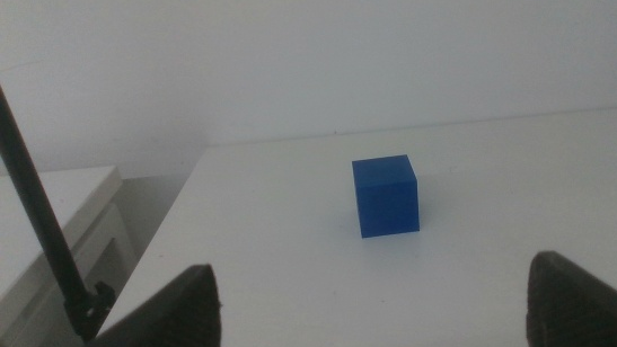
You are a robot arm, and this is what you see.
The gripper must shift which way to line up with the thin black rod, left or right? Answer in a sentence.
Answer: Relative to the gripper, the thin black rod is on the left.
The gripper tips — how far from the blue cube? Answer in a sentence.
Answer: The separation between the fingertips and the blue cube measures 300 mm.
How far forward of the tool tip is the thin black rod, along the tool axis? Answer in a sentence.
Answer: Depth-wise, along the approach, the thin black rod lies in front of the fingers by 266 mm.
